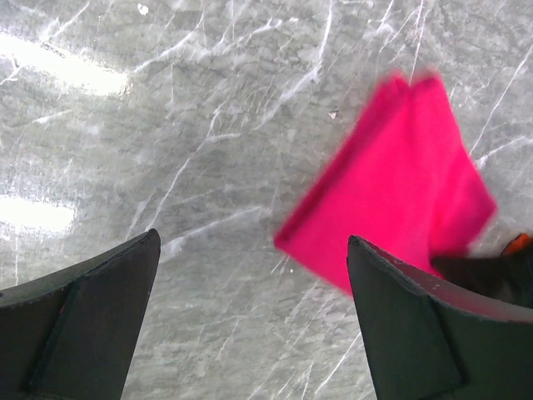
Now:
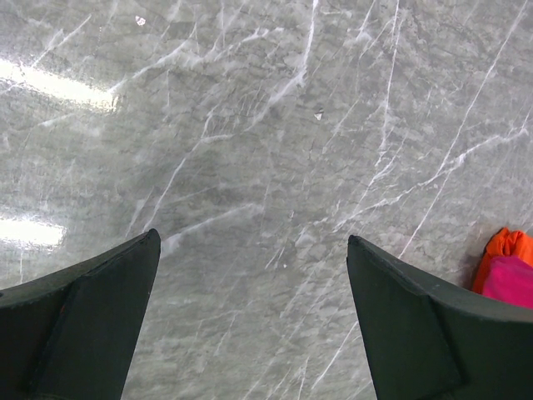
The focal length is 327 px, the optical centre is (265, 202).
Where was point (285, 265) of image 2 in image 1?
[291, 270]
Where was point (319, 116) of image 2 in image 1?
[333, 114]
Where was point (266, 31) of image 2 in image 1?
[280, 21]
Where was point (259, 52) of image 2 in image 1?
[271, 45]
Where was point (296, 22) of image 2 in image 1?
[313, 12]
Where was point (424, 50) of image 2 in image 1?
[450, 44]
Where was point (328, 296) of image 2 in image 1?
[335, 301]
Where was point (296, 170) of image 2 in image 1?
[307, 172]
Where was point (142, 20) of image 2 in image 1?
[145, 8]
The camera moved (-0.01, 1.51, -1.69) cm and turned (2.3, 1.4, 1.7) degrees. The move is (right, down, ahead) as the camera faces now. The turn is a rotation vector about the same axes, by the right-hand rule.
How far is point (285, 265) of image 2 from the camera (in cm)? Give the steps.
In image 1: (291, 270)
Lens distortion: small
Without the rotation = (291, 270) rotated by (-2.3, -1.4, -1.7) degrees = (285, 283)
Disparity in y = 283 − 265 = 18 px
Pixels from centre = 283 − 202 = 81 px
Depth = (focal length × move down − pixels from centre × move ahead) / disparity = (327 × 1.51 − 81 × (-1.69)) / 18 = (493.77 − (-136.89)) / 18 = 630.66 / 18 = 35.0 cm
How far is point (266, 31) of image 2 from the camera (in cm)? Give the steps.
In image 1: (280, 21)
Lens distortion: small
Without the rotation = (280, 21) rotated by (-2.3, -1.4, -1.7) degrees = (267, 38)
Disparity in y = 38 − 31 = 7 px, too small to triangulate
Estimated depth ≈ 29.0 cm
